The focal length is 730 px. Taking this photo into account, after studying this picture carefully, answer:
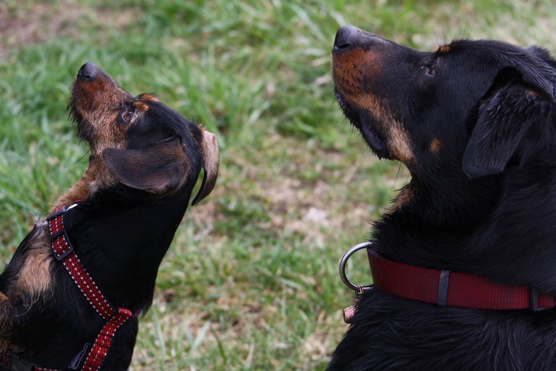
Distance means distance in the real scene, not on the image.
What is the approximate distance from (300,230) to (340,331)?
34.5 inches

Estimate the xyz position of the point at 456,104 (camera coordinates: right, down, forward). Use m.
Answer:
(0.70, -0.32, 2.85)

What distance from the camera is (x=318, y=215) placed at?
16.9 feet

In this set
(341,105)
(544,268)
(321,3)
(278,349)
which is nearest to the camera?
(544,268)

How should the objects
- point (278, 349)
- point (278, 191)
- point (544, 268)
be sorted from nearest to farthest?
point (544, 268) → point (278, 349) → point (278, 191)

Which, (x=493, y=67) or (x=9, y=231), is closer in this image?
(x=493, y=67)

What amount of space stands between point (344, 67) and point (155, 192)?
97 centimetres

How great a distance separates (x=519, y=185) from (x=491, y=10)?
4516 millimetres

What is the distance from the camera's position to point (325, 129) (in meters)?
5.76

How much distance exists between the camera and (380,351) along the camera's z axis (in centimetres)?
276

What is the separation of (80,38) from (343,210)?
2.79 m

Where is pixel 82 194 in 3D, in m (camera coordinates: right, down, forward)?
(-0.90, 0.04, 3.38)

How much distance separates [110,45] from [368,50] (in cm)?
352

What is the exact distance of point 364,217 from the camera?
16.9 feet

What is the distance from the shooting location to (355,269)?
4636 millimetres

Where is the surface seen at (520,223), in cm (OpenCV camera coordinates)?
(87, 14, 260)

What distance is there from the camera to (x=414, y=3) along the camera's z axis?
671 centimetres

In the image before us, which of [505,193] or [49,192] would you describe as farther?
[49,192]

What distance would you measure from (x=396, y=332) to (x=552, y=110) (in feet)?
3.26

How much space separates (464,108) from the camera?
9.29 ft

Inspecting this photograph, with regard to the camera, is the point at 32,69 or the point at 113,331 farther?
the point at 32,69

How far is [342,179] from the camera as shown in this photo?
5470mm

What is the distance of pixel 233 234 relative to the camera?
16.1 ft
